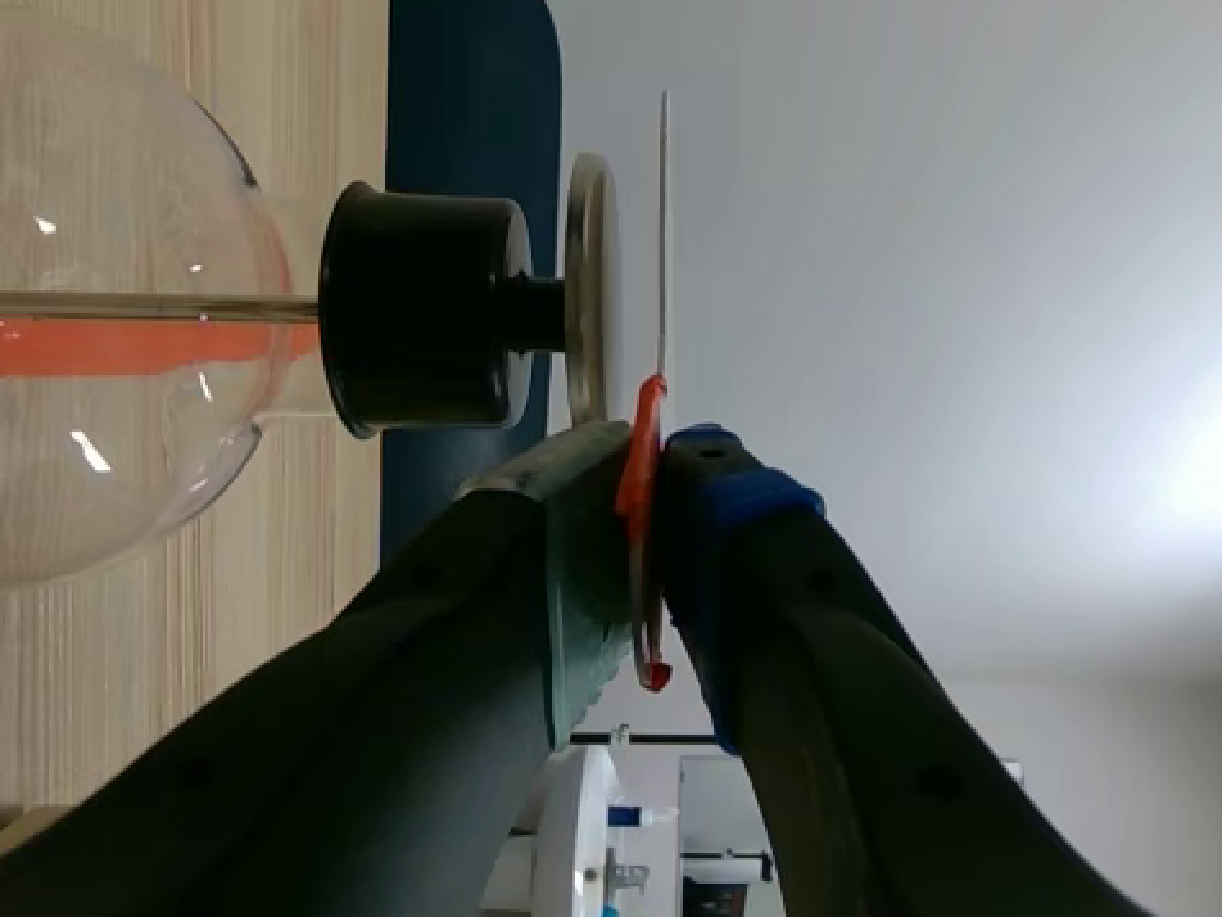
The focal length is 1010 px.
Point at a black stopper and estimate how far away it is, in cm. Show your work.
Pixel: (437, 314)
Edges: (319, 309), (563, 309)
Size in the image = 563 - 319 = 244 px
Physical size ≈ 3.5 cm
Distance from the camera = focal length * physical size / size in the image = 1010 * 3.5 / 244 = 14.5 cm
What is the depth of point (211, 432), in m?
0.158
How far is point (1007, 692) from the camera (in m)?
2.672
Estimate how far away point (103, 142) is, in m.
0.130
